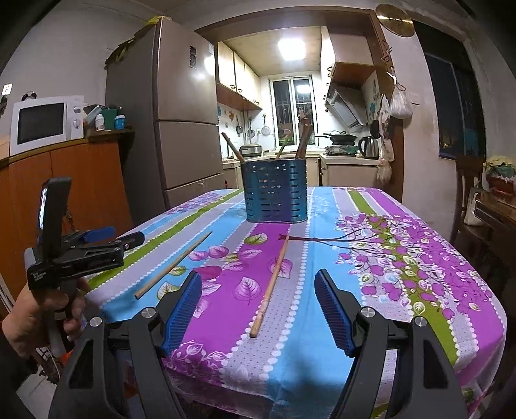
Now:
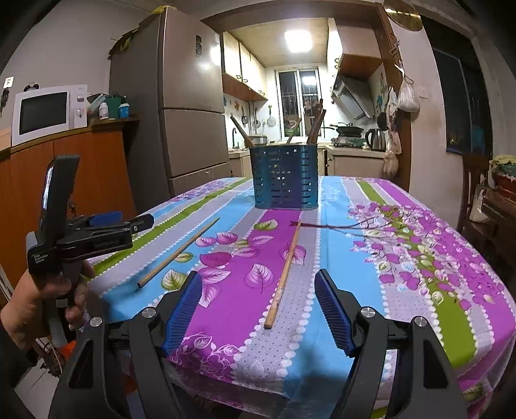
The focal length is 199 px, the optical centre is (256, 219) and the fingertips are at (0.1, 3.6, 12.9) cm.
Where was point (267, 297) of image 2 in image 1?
[253, 308]
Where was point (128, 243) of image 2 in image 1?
[120, 261]
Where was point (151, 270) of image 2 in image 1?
[147, 283]
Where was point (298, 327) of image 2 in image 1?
[280, 336]
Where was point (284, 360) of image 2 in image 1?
[267, 365]
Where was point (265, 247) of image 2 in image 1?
[254, 261]
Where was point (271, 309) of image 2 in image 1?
[256, 320]
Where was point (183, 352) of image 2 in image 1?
[176, 358]
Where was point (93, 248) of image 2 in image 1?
[87, 266]
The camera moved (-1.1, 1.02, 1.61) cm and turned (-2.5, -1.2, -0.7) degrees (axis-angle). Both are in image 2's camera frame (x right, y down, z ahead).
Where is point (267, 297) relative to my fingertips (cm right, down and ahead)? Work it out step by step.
Same point in image 1: (253, 308)
Lens distortion: small
With the camera's turn undone = (253, 308) rotated by (2.5, 1.2, 0.7) degrees = (256, 298)
Disparity in x = 256 - 267 = -11 px
Pixels from centre = 256 - 256 = 0 px
Depth = (focal length · move right - pixels from centre · move ahead) / disparity = (199 · (-1.1) - 0 · 1.61) / (-11) = (-218.9 - 0) / (-11) = -218.9 / (-11) = 19.9 cm
Right of the camera ≈ 1.1 cm
Down from the camera ≈ 8.2 cm
Offset = (right, down, depth) - fingertips = (1.1, 8.2, 19.9) - (0.1, 3.6, 12.9) = (1.0, 4.6, 7.0) cm
Between the fingers? no
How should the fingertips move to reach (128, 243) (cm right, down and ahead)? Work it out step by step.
Same point in image 1: (120, 261)
Lens distortion: too large to triangulate
Depth ≈ 16.5 cm
Right of the camera ≈ -12.6 cm
Down from the camera ≈ 2.3 cm
Offset = (right, down, depth) - fingertips = (-12.6, 2.3, 16.5) - (0.1, 3.6, 12.9) = (-12.7, -1.3, 3.6) cm
Between the fingers? no
